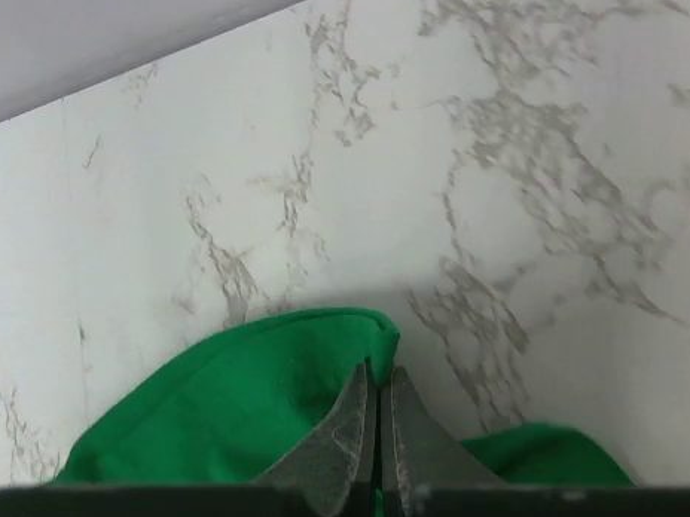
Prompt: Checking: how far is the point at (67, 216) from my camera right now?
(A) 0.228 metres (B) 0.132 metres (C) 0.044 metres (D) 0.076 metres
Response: (A)

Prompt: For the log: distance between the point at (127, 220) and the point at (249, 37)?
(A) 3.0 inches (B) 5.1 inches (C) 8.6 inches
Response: (A)

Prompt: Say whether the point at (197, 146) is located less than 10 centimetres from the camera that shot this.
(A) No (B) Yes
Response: (A)

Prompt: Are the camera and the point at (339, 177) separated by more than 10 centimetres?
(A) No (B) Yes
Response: (B)

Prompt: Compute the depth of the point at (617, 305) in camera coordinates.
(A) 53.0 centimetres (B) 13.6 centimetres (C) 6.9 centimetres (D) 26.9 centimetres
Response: (B)

